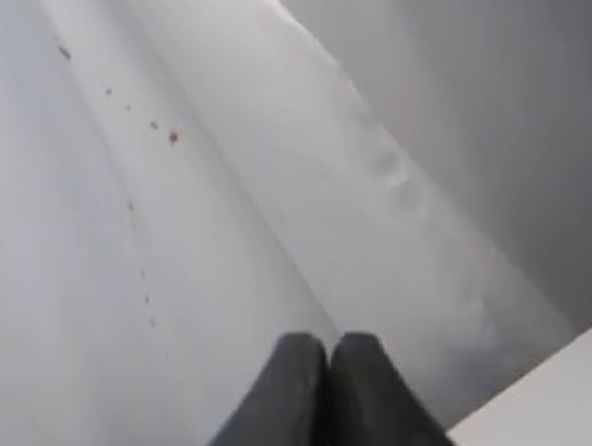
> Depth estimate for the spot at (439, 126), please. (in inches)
34.0 inches.
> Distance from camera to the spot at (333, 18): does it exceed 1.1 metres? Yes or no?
No.
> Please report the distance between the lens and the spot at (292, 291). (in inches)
33.8 inches.
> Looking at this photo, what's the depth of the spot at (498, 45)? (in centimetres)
86.2 centimetres.
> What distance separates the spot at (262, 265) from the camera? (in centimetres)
85.5 centimetres.
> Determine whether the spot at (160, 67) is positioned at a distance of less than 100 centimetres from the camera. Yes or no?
Yes.
